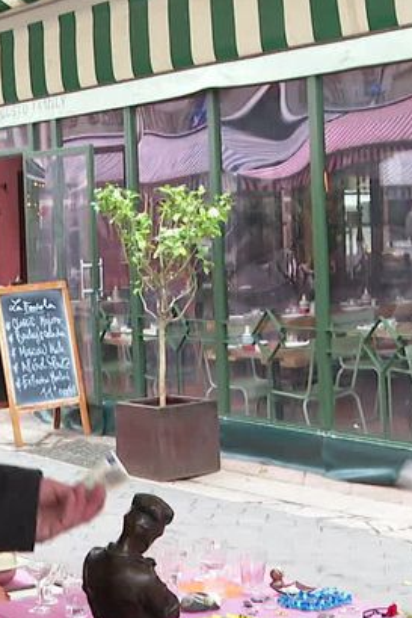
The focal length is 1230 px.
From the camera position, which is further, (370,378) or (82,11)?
(370,378)

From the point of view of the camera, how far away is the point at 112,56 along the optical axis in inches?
228

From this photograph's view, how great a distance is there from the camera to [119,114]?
9358 mm

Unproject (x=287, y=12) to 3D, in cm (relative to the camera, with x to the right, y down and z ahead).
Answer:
(32, -115, 478)

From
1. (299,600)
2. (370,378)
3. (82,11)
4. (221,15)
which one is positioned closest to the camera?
(299,600)

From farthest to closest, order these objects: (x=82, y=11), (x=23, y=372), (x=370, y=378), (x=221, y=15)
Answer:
(x=23, y=372)
(x=370, y=378)
(x=82, y=11)
(x=221, y=15)

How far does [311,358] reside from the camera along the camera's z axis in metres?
8.01

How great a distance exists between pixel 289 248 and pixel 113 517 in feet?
8.05

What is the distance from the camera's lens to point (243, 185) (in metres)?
8.51

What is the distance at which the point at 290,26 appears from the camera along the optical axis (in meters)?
4.78

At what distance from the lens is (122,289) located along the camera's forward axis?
9376 millimetres

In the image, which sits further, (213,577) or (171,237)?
(171,237)

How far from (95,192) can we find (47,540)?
22.0ft

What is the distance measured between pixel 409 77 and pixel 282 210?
1.40 m

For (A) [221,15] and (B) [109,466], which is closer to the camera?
(B) [109,466]

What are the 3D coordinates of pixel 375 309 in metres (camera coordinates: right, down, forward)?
(1.05, 0.00, 7.65)

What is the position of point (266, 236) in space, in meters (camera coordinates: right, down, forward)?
(0.41, -0.49, 8.40)

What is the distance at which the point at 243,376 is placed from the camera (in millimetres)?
8526

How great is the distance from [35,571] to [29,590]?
0.08 meters

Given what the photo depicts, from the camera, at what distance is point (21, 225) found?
12566mm

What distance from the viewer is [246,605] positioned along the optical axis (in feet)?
9.57

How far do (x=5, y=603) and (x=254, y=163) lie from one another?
227 inches

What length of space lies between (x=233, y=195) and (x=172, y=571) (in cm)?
579
